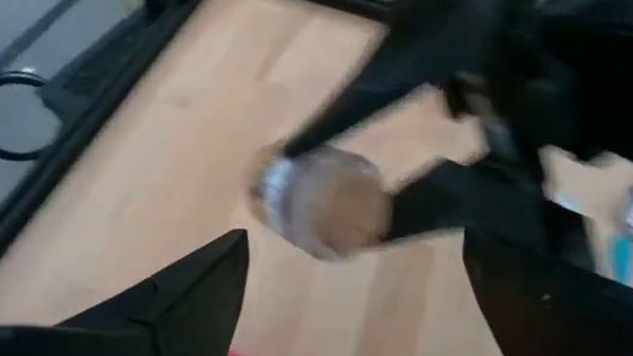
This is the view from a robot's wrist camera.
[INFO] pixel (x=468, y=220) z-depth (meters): 0.15
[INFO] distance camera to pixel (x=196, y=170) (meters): 0.38
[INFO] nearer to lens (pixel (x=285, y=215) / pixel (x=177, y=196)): pixel (x=285, y=215)
